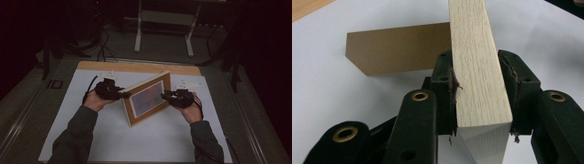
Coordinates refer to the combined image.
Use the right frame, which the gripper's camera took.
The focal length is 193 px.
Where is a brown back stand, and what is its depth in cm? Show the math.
Location: (395, 48)
Opposite edges: (396, 27), (400, 72)
Apparent size = sqrt((400 - 396)^2 + (72 - 27)^2) = 45 px
True size ≈ 5.6 cm
Depth = focal length * true size / apparent size = 193 * 5.6 / 45 = 24.0 cm
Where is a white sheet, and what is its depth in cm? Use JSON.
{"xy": [325, 97], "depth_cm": 23.4}
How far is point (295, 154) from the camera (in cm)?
19.5
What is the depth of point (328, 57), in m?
0.267
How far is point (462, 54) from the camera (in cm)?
8.9
